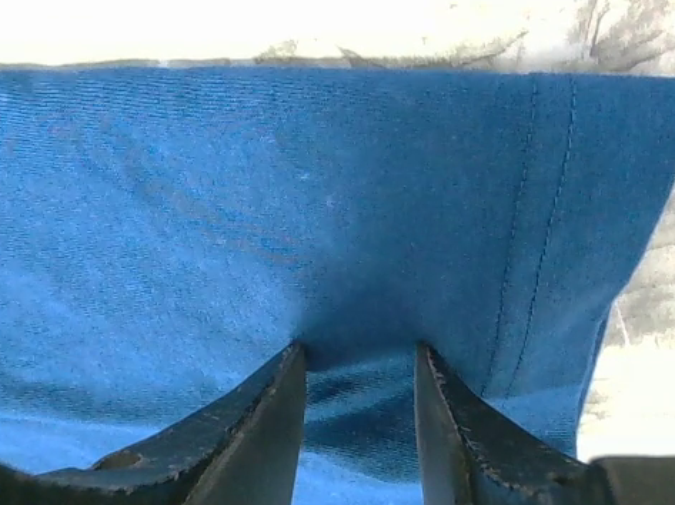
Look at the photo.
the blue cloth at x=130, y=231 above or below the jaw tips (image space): above
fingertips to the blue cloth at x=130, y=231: 2.5 inches
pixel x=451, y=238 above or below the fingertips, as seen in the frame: above
